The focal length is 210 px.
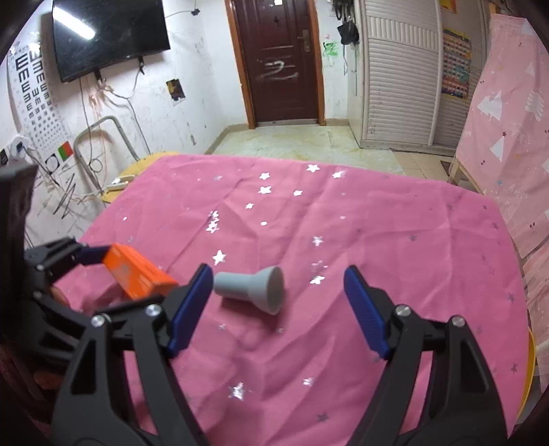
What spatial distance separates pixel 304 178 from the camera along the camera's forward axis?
0.25 meters

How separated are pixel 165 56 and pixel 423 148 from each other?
2407 millimetres

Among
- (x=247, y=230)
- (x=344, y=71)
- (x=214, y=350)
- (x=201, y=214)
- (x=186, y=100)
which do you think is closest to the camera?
(x=214, y=350)

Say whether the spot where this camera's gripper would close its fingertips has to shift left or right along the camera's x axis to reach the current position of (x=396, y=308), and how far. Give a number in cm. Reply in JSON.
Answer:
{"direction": "right", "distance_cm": 4.7}

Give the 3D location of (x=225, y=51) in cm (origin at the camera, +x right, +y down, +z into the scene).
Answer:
(-57.1, -179.3, 173.1)

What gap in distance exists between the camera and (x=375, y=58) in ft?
3.86

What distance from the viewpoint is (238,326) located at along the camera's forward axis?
0.443 feet

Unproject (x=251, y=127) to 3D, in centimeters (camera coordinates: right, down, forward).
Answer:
(-32.1, -106.9, 237.5)

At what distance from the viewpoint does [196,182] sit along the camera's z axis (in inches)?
10.81

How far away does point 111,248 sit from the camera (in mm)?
155

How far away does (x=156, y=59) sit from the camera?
102.3 centimetres

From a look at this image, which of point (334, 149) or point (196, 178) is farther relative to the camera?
point (334, 149)

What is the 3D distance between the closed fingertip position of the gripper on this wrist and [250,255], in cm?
5.7

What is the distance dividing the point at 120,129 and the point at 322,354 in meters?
1.24

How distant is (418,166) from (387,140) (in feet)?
1.24

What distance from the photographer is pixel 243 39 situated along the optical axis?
165.3 cm

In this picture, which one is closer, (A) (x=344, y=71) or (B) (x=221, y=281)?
(B) (x=221, y=281)

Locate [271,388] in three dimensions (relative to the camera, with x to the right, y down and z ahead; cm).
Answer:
(-0.4, 10.9, 10.1)

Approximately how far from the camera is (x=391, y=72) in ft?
4.02

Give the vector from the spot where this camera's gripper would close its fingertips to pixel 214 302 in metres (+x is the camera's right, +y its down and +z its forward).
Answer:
(-0.051, 0.031, 0.022)

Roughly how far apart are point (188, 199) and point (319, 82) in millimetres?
2240

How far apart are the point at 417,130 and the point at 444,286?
2006 millimetres

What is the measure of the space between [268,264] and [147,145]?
1382 mm

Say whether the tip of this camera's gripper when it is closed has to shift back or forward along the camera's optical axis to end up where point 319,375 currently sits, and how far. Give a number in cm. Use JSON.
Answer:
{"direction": "back", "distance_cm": 2.5}

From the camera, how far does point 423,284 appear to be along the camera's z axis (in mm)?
135

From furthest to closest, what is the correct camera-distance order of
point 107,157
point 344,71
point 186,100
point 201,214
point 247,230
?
point 344,71 → point 186,100 → point 107,157 → point 201,214 → point 247,230
